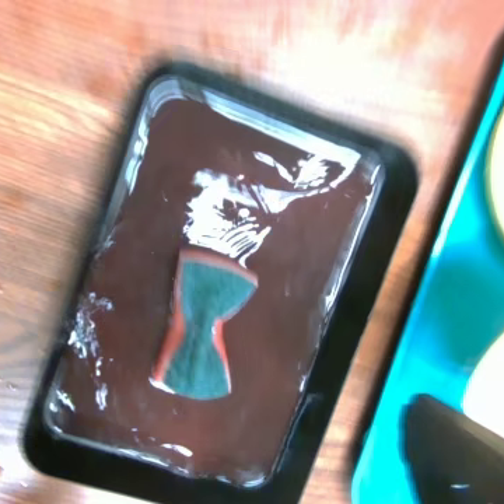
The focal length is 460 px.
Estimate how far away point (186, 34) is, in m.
0.30
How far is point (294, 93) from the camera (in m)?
0.31
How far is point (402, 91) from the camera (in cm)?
32.1
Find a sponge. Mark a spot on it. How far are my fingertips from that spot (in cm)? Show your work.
Where the fingertips would meet: at (191, 414), depth ≈ 9.5 cm
Sponge: at (214, 287), depth ≈ 31.9 cm
Ahead = object depth − fingertip depth = 31.9 − 9.5 = 22.4 cm
Right of the fingertips ≈ 1.4 cm
Down from the fingertips ≈ -1.0 cm
Distance = √(ahead² + right² + down²) = √(22.4² + 1.4² + (-1.0)²) = 22.5 cm
